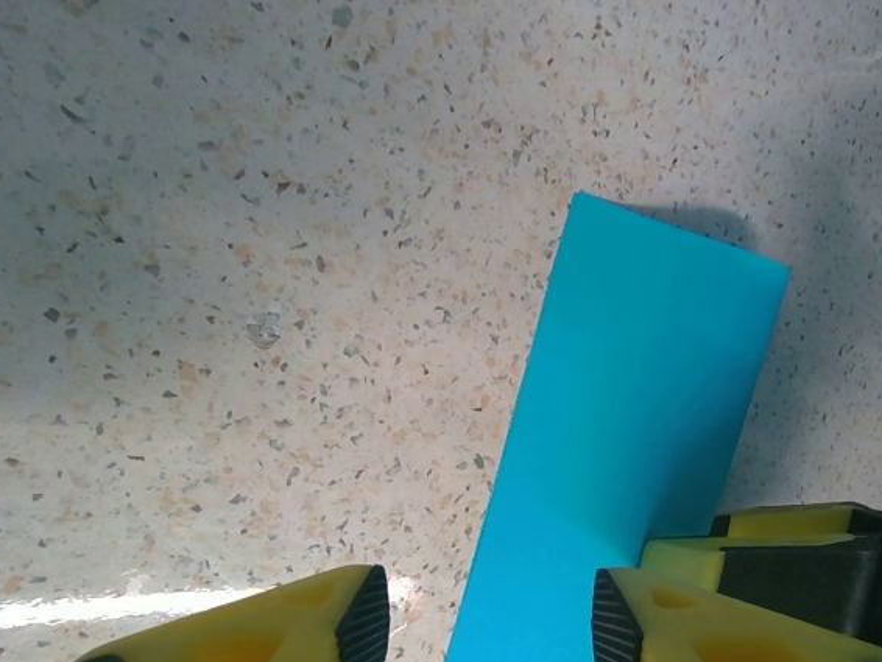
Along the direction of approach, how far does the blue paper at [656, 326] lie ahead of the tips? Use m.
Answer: around 0.115 m
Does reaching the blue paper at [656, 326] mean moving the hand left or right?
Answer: right
